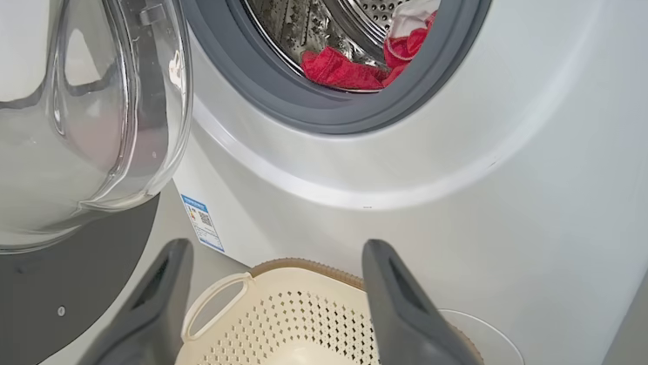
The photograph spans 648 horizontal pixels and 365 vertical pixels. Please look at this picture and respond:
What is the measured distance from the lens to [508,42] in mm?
316

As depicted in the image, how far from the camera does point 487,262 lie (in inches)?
15.86

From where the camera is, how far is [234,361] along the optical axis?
52.7 centimetres

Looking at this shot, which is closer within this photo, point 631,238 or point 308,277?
point 631,238

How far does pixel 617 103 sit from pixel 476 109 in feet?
0.30

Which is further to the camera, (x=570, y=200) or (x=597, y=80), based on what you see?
(x=570, y=200)

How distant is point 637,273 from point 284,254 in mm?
394

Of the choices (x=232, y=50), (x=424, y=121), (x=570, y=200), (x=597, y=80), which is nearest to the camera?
(x=597, y=80)

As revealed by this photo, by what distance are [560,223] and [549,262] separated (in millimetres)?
41

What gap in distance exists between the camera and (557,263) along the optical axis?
1.187ft

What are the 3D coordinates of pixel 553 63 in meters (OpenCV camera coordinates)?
(0.145, -0.076, 0.301)

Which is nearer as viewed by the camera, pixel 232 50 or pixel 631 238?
pixel 631 238

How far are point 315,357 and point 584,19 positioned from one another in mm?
480

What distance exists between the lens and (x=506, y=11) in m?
0.31

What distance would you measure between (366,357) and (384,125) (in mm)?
308

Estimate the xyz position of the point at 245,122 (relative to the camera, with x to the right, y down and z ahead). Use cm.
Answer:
(-9.8, -7.4, 52.5)

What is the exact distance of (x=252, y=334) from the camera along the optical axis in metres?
0.54

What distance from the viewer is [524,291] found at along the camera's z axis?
39.5 centimetres

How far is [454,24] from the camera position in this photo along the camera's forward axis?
0.33 meters

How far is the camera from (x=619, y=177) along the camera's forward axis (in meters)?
0.30

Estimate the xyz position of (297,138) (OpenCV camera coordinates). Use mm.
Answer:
(-32, -49, 486)

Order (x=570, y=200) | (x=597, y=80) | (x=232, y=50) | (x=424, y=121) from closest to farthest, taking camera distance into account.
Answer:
(x=597, y=80) → (x=570, y=200) → (x=424, y=121) → (x=232, y=50)

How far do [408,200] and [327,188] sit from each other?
10.9 cm
